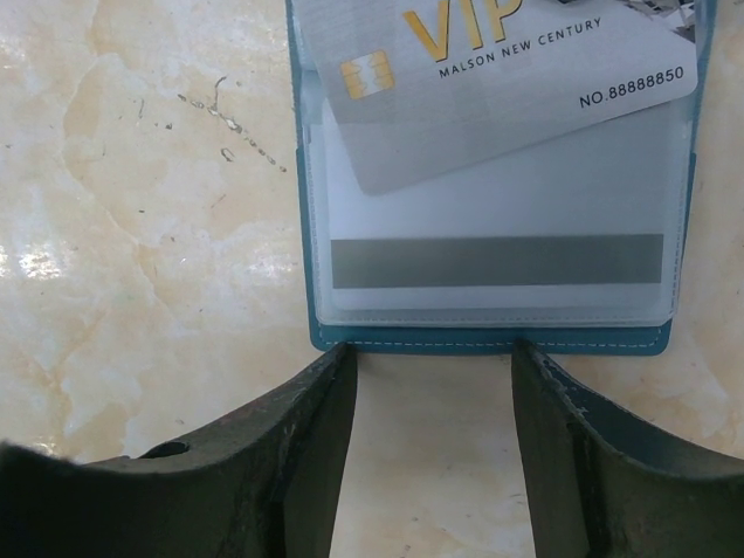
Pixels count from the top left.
Q: Compute the distance along the gripper's forward axis from the finger tips to the pale credit card at pixel [466, 77]. Use metres. No need to be exact.
A: 0.03 m or so.
